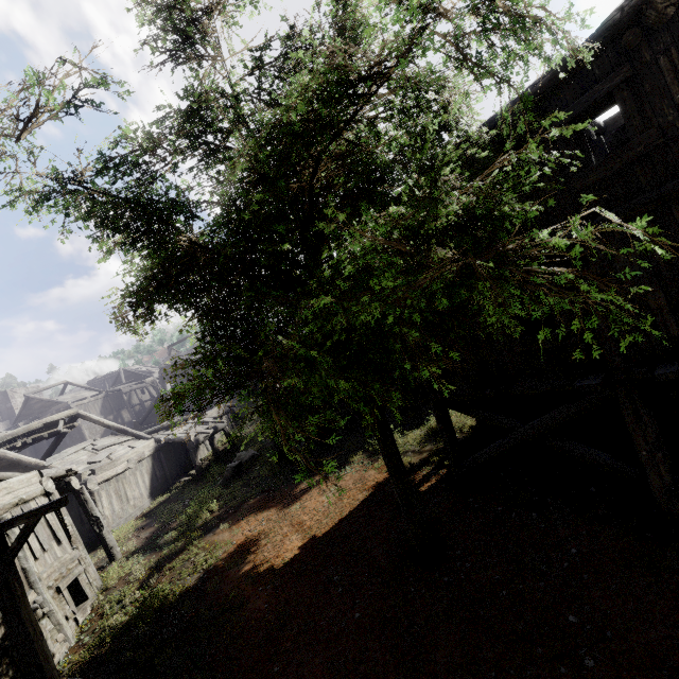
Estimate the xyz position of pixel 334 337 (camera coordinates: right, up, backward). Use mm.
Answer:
(-45, 15, -3189)

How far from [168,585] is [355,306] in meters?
12.6

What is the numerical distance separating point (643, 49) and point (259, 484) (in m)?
18.3

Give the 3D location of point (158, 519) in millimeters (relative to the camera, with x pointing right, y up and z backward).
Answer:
(-8667, -8616, -16266)

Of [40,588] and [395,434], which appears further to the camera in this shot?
[395,434]

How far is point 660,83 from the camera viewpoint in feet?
17.2

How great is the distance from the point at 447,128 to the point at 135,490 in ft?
71.3

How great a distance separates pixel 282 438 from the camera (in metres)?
3.16

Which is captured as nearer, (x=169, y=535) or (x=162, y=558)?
(x=162, y=558)

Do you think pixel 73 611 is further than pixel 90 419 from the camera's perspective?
No

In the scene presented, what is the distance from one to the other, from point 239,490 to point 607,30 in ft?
61.3

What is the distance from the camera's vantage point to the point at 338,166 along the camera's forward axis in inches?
202

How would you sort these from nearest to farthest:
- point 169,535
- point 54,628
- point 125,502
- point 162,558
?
point 54,628, point 162,558, point 169,535, point 125,502

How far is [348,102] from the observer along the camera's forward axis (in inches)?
146

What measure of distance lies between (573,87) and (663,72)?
1.24m

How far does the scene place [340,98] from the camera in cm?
350

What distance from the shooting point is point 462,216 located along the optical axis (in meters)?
3.87

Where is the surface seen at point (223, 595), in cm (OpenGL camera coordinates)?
(-328, -723, -959)

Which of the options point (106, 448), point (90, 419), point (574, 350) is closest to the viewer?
point (574, 350)

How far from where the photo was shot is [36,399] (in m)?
39.8

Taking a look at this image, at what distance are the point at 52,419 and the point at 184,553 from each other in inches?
528

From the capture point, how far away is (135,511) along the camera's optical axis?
1805cm

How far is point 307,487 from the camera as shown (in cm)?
1430
